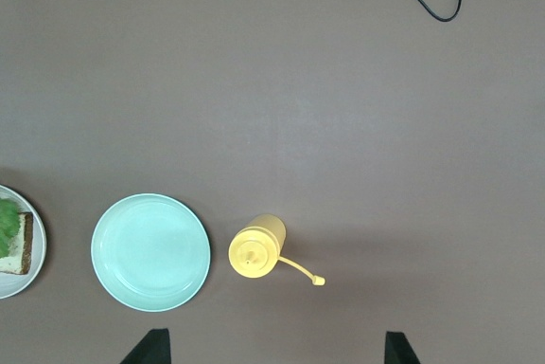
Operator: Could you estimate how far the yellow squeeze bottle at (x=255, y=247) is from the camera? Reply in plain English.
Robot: The camera sees the yellow squeeze bottle at (x=255, y=247) at a depth of 0.449m.
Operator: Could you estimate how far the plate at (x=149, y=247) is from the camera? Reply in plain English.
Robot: The camera sees the plate at (x=149, y=247) at a depth of 0.618m.
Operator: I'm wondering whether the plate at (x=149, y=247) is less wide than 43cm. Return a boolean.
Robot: true
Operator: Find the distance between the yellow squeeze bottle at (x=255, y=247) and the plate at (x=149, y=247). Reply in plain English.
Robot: The Euclidean distance from the yellow squeeze bottle at (x=255, y=247) to the plate at (x=149, y=247) measures 0.265m.
